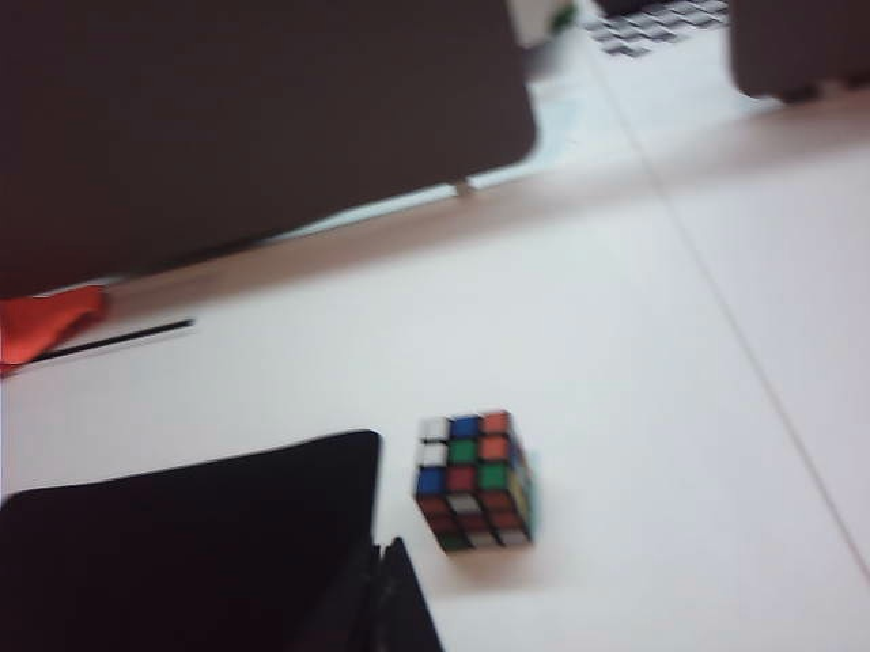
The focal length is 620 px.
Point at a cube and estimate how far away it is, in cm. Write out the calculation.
Location: (472, 492)
Endpoints: (465, 415), (479, 547)
Size in pixels = √((479 − 465)² + (547 − 415)²) = 133 px
True size ≈ 7.9 cm
Depth = focal length × true size ÷ size in pixels = 620 × 7.9 ÷ 133 = 36.8 cm
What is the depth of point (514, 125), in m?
0.661
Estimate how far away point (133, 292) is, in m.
0.796
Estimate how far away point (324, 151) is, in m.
0.682
